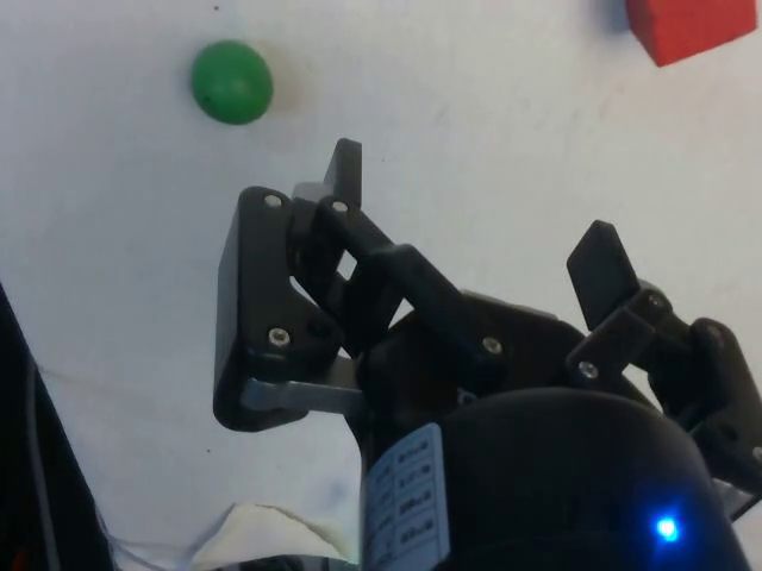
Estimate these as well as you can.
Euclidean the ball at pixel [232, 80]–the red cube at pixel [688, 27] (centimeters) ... 22.9
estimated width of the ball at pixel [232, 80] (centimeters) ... 4.2
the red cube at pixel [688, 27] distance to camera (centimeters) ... 35.5
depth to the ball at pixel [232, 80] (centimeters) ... 38.0
